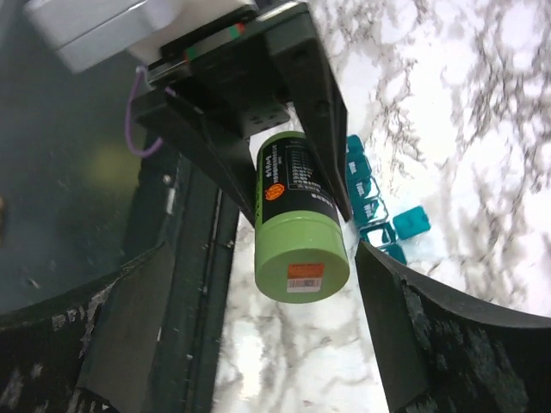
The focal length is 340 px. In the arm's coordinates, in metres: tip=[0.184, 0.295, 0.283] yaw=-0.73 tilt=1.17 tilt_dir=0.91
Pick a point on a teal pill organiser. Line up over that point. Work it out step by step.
Teal pill organiser: pixel (369, 202)
Where the gripper would land: (270, 257)
Gap right in the picture ≈ 0.076 m
Gap up in the picture ≈ 0.095 m
Picture right, in the arm's axes = (cos(yaw), sin(yaw)) = (cos(-0.73), sin(-0.73)) = (0.745, -0.667)
Picture up, in the arm's axes = (-sin(yaw), cos(yaw)) = (0.667, 0.745)
Move = gap right · picture right + gap up · picture up = 0.076 · (0.745, -0.667) + 0.095 · (0.667, 0.745) = (0.120, 0.020) m
New position = tip + move = (0.184, 0.295) + (0.120, 0.020) = (0.304, 0.315) m
Length of the move = √(0.120² + 0.020²) = 0.122 m
Already lined up (within 0.02 m)? 0.122 ≥ 0.02, so no
